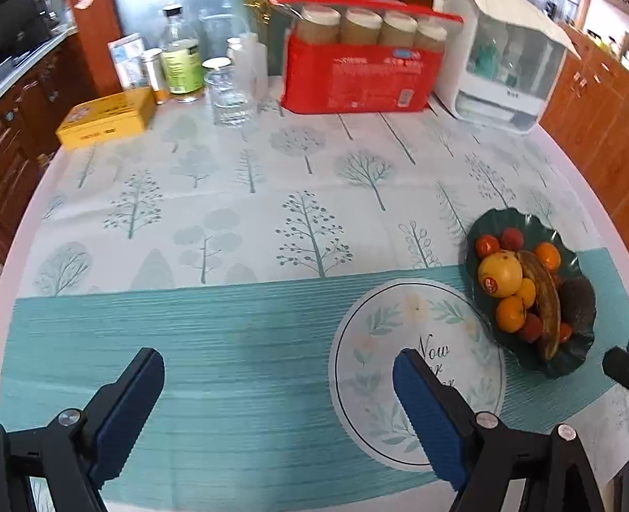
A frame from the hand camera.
Tell me which of the tablecloth at (225, 207) and the surface at (346, 135) sits nearer to the lens.
The tablecloth at (225, 207).
Is it the surface at (263, 299) or the surface at (86, 137) that's closer to the camera?
The surface at (263, 299).
For my depth test, please say which of the surface at (340, 141) and the surface at (100, 214) is the farther object.
The surface at (340, 141).
Tell me the distance from the viewpoint to the surface at (467, 418). [centimeters]
Approx. 7.6 cm.
From where this photo was taken, how far away is the surface at (439, 49) (centimeters)?
Approx. 44.0 cm.
